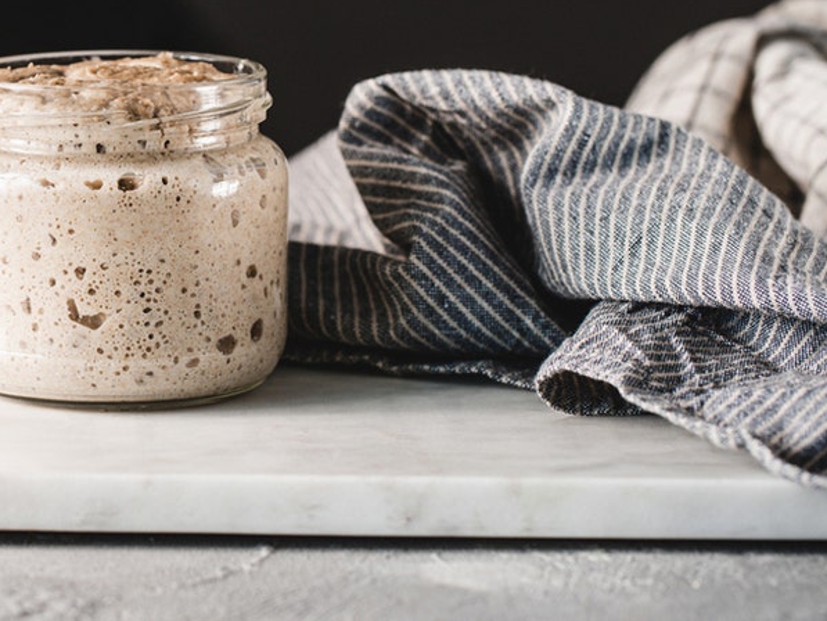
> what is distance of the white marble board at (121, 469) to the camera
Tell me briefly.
Maybe 56.7 centimeters.
